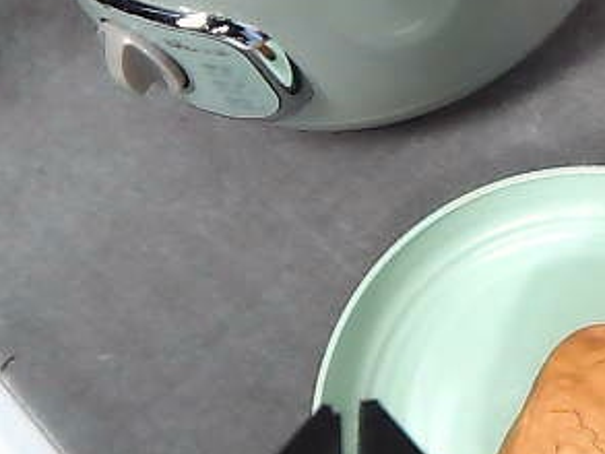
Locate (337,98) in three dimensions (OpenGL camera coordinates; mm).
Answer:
(14, 51, -369)

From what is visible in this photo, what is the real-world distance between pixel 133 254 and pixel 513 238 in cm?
18.1

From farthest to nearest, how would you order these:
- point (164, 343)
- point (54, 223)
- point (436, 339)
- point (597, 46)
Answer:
point (54, 223)
point (164, 343)
point (597, 46)
point (436, 339)

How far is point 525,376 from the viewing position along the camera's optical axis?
0.36 meters

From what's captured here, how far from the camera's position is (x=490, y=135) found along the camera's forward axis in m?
0.40

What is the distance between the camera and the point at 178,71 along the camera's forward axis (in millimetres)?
363

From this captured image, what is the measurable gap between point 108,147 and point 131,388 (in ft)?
0.41

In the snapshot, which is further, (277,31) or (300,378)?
(300,378)

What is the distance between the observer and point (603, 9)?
401mm

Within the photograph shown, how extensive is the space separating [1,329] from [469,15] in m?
0.27

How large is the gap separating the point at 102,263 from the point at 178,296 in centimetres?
4.6

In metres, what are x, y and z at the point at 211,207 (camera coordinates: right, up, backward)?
(-0.042, 0.009, -0.437)

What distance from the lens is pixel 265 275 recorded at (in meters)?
0.42

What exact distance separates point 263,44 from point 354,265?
0.370ft

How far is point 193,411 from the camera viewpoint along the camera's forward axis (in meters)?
0.41

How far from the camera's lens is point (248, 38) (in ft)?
1.09

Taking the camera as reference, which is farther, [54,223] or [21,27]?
[21,27]

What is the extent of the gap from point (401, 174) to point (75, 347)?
171mm

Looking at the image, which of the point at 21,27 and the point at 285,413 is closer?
the point at 285,413

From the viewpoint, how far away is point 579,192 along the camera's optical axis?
356mm

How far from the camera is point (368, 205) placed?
0.41 m

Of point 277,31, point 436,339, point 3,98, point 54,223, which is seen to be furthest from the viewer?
point 3,98

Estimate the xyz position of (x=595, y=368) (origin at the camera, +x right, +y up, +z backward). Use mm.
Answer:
(95, -46, -299)
